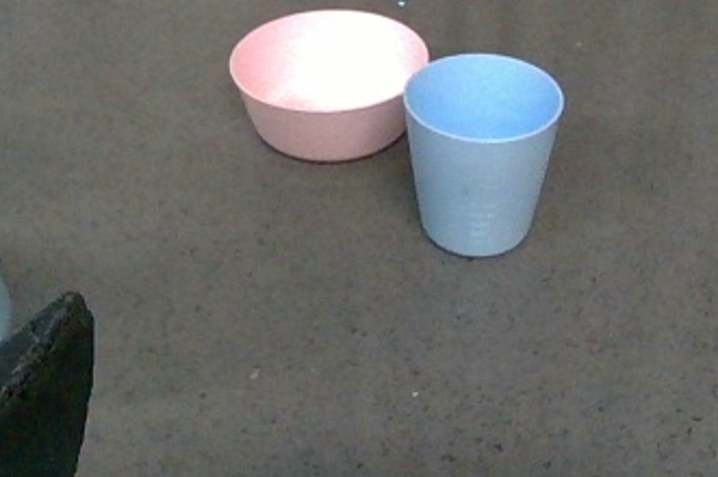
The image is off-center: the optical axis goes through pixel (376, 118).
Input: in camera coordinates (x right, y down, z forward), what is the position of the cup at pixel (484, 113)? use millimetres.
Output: [58, -3, 460]
